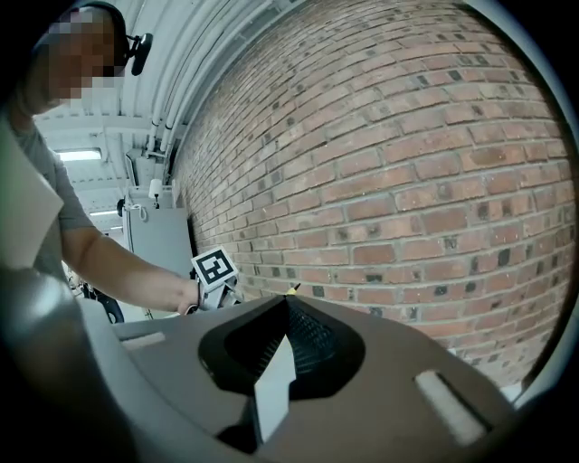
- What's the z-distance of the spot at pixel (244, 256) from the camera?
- 25.7 inches
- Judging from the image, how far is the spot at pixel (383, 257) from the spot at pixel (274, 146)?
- 19.8 inches
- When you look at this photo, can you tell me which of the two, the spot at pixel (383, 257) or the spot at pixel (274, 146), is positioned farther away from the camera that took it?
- The spot at pixel (274, 146)
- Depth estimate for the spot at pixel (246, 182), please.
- 22.8 inches
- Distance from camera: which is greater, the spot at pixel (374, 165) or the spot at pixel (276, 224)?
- The spot at pixel (276, 224)
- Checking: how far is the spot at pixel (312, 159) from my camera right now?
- 15.0 inches
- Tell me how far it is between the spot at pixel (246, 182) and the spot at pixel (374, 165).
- 19.7 inches
